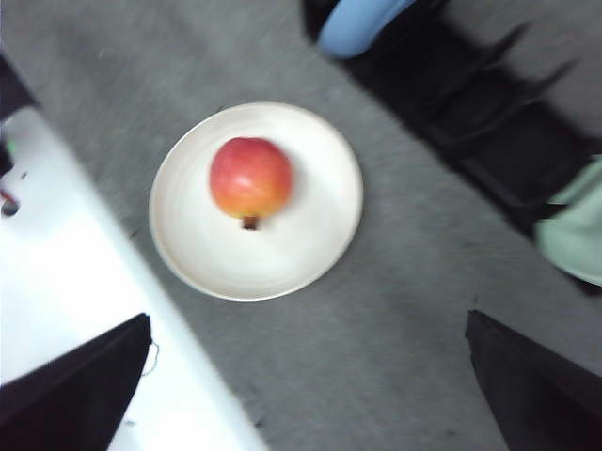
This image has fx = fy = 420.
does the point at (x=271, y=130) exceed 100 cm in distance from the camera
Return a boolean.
False

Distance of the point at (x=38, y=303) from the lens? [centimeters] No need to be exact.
The depth of the point at (x=38, y=303) is 41 cm.

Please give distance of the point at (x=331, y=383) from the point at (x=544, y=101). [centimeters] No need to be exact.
The Euclidean distance from the point at (x=331, y=383) to the point at (x=544, y=101) measures 35 cm.

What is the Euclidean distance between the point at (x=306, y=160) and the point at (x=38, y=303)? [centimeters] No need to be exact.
Measured point to point, the point at (x=306, y=160) and the point at (x=38, y=303) are 30 cm apart.

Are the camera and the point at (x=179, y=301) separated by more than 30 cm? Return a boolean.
True

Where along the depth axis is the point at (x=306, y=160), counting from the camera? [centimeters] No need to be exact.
From where the picture was taken, the point at (x=306, y=160) is about 44 cm away.

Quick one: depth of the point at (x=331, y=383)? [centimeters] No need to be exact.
The estimated depth of the point at (x=331, y=383) from the camera is 38 cm.

